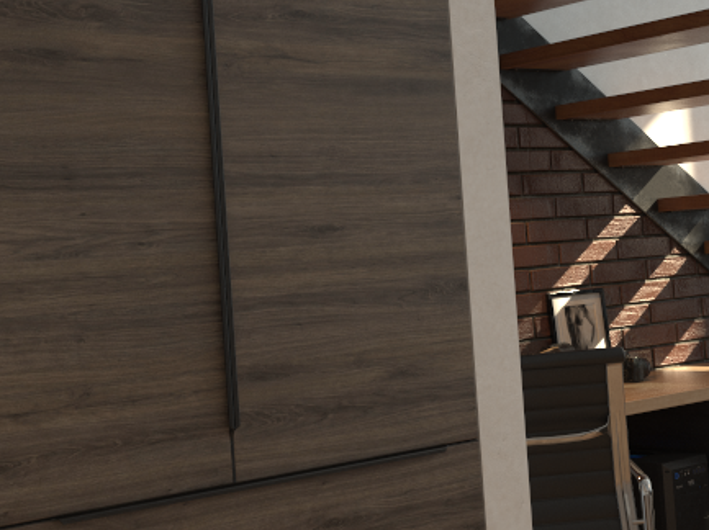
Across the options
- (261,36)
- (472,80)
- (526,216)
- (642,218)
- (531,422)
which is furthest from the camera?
(642,218)

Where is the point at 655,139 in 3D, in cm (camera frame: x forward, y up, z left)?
(544, 48, -115)

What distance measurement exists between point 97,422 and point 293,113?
70 cm

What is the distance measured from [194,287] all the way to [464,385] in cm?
67

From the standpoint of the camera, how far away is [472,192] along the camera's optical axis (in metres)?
3.08

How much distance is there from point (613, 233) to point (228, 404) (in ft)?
9.41

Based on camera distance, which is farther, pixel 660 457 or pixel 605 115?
pixel 605 115

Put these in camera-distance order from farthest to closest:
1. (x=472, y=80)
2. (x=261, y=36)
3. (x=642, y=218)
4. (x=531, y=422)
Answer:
(x=642, y=218) > (x=531, y=422) > (x=472, y=80) > (x=261, y=36)

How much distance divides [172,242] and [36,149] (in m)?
0.30

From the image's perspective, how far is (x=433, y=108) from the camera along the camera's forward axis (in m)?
3.03

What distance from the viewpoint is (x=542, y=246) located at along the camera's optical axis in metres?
5.07

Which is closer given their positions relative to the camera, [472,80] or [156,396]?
[156,396]

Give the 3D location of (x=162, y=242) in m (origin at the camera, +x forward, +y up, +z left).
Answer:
(2.64, 0.04, 0.34)

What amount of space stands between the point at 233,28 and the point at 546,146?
2521mm

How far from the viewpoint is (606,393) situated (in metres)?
3.49

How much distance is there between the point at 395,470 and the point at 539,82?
2.45m

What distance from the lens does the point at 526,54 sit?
15.9ft

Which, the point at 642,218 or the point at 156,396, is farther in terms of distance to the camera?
the point at 642,218

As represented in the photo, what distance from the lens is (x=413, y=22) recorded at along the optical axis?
9.86 ft

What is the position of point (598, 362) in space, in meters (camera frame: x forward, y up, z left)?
(3.42, -0.23, -0.58)

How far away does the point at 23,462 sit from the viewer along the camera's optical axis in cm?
248

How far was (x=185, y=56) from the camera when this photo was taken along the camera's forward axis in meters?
2.68

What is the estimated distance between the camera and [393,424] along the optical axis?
294cm
